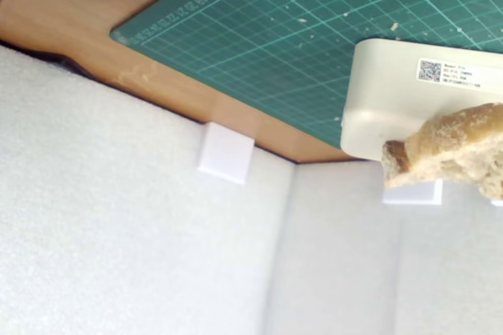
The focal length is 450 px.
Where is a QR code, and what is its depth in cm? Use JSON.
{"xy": [429, 69], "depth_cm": 31.1}
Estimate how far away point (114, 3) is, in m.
0.371
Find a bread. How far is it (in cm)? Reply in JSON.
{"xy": [479, 146], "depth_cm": 25.7}
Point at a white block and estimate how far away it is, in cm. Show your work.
Position in the image: (227, 146)
Edge pixels: (217, 176), (232, 130)
Span in the image = √((232 − 217)² + (176 − 130)²) = 48 px
Actual span ≈ 6.5 cm
Depth = focal length × actual span ÷ span in the image = 450 × 6.5 ÷ 48 = 60.9 cm
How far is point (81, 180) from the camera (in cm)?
50.6
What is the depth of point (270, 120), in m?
0.554
